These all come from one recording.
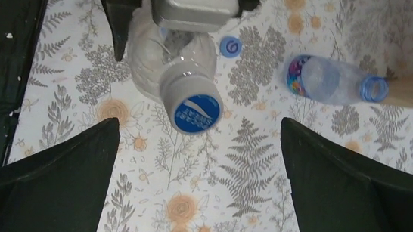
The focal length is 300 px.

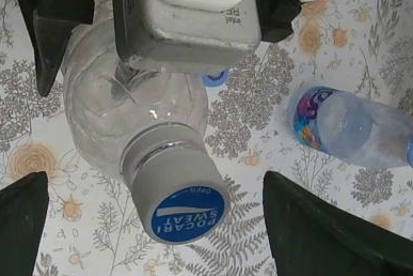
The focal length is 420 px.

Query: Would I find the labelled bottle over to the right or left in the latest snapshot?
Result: Right.
